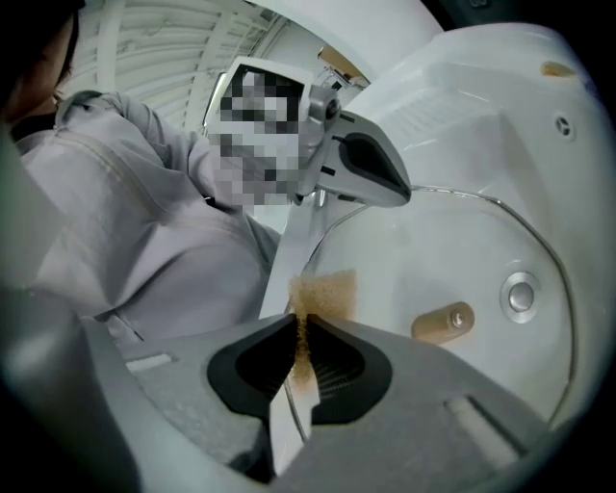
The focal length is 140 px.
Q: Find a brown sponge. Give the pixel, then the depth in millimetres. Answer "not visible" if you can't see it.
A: (x=322, y=295), 121 millimeters
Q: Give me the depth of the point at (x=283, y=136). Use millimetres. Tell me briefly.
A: 77 millimeters or so.
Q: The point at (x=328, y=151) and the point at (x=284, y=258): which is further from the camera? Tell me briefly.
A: Looks like the point at (x=284, y=258).
